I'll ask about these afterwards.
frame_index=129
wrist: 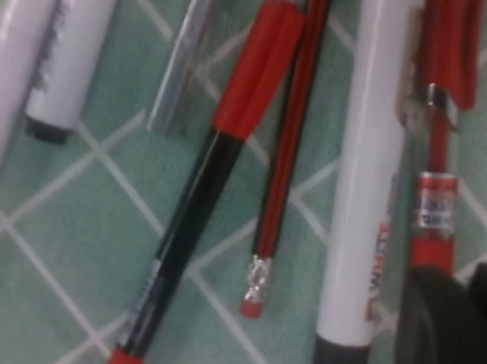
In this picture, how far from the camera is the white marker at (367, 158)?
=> 19.7 centimeters
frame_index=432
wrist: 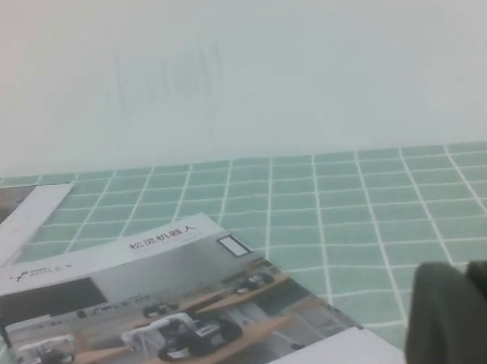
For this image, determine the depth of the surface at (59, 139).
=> 82.1 centimeters
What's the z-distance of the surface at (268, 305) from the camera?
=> 49.7 centimeters
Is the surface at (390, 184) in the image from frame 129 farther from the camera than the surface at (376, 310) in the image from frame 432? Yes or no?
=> no
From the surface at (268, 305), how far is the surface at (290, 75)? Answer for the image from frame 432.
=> 35.2 centimeters
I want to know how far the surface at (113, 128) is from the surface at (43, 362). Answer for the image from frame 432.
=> 41.2 centimeters
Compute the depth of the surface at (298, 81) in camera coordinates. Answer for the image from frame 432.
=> 77.7 centimeters
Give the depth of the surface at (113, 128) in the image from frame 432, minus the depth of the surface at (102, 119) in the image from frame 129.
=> 60.1 centimeters
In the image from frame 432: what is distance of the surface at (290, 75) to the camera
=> 77.3 centimeters
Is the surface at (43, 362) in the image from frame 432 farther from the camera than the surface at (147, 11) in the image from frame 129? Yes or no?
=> yes
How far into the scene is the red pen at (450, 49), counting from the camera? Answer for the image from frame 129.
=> 19.1 centimeters
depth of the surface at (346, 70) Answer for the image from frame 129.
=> 20.4 centimeters
